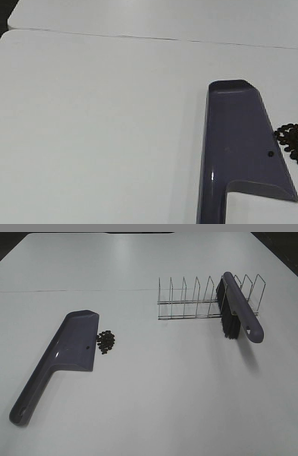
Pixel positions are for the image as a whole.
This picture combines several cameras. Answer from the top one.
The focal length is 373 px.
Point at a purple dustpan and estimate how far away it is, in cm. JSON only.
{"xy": [236, 140], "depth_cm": 52.1}
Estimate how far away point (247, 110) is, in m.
0.563
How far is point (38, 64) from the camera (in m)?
0.629
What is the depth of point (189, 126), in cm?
54.3
